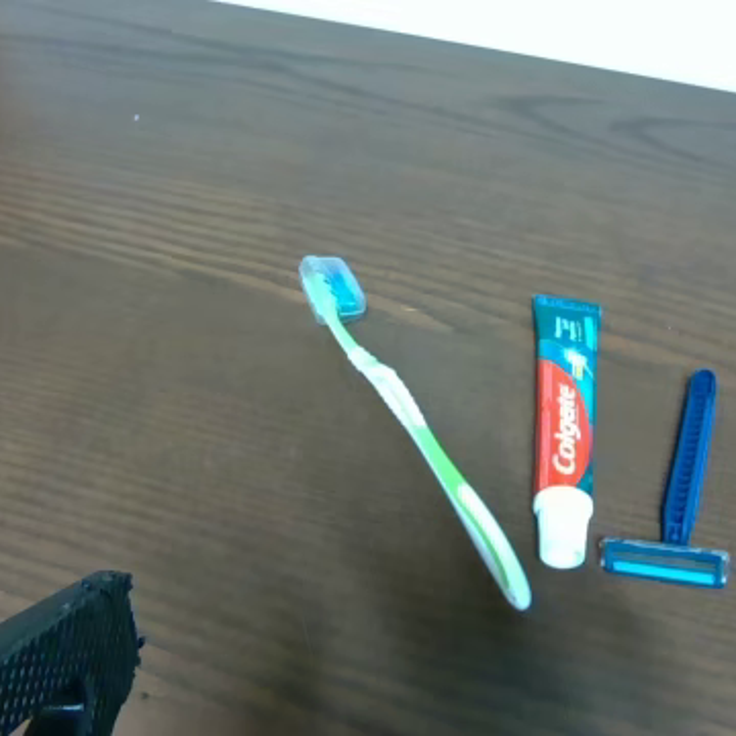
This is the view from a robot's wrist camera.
Imagine wiping the image blank with a sideways stroke beginning at the right border. Does the toothpaste tube seen at <567, 317> vanish ahead of the centre point?
yes
Which is horizontally closer to the left edge of the image, the toothbrush seen at <332, 287> or the blue plastic razor seen at <667, 561>?
the toothbrush
In the camera image, the toothbrush seen at <332, 287> is absent from which side of the toothpaste tube seen at <567, 317>: left or right?
right
Which side of the blue plastic razor seen at <667, 561> would you tap to send it away from the middle of the picture, left or right?
left
